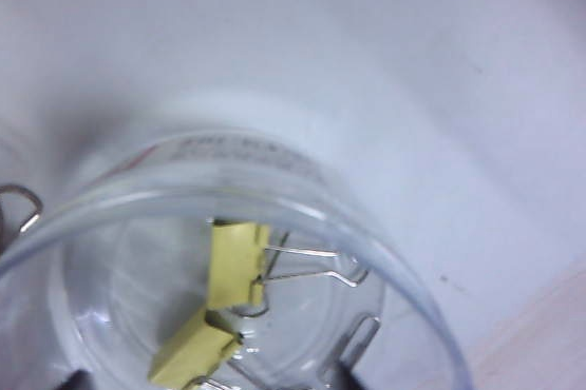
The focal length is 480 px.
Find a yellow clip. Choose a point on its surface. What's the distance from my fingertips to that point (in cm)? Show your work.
Where the fingertips would meet: pixel (210, 378), depth: about 9.5 cm
Yellow clip: pixel (240, 242), depth: about 13.3 cm
Ahead = object depth - fingertip depth = 13.3 - 9.5 = 3.8 cm
Right of the fingertips: about 0.5 cm
Down from the fingertips: about -2.2 cm
Distance = sqrt(ahead^2 + right^2 + down^2) = sqrt(3.8^2 + 0.5^2 + (-2.2)^2) = 4.4 cm
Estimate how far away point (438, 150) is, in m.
0.134
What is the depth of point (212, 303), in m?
0.137
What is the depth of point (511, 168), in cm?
13.5
